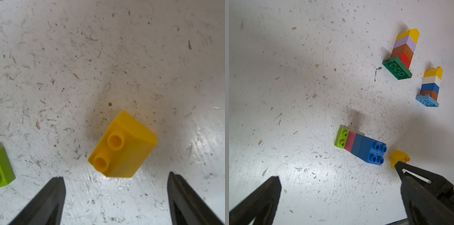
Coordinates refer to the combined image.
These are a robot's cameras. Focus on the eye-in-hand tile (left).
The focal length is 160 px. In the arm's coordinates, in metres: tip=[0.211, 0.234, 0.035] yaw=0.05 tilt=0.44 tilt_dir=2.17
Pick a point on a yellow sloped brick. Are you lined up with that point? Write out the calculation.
Yellow sloped brick: pixel (124, 147)
Going straight down, the gripper lands at: (116, 180)
Gap right in the picture ≈ 0.005 m
Gap up in the picture ≈ 0.023 m
Picture right, in the arm's axes = (cos(yaw), sin(yaw)) = (cos(0.05), sin(0.05)) = (0.999, 0.050)
Picture up, in the arm's axes = (-sin(yaw), cos(yaw)) = (-0.050, 0.999)
Move = gap right · picture right + gap up · picture up = 0.005 · (0.999, 0.050) + 0.023 · (-0.050, 0.999) = (0.004, 0.023) m
New position = tip + move = (0.211, 0.234) + (0.004, 0.023) = (0.215, 0.257) m
Distance to move = √(0.004² + 0.023²) = 0.023 m
Lined up (within 0.02 m)? 0.023 ≥ 0.02, so no
